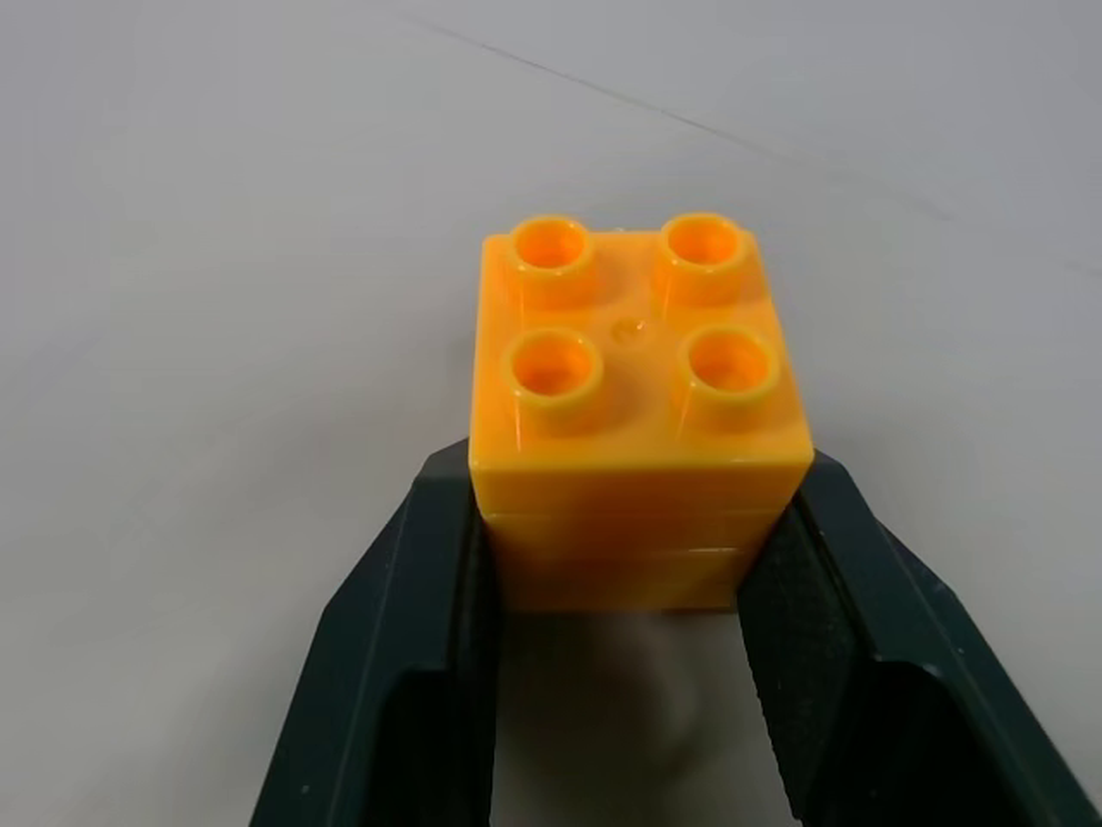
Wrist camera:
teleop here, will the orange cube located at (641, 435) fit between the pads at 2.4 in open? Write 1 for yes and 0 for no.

1

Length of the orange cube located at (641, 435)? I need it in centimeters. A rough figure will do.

5

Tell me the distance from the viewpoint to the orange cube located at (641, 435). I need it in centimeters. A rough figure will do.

7

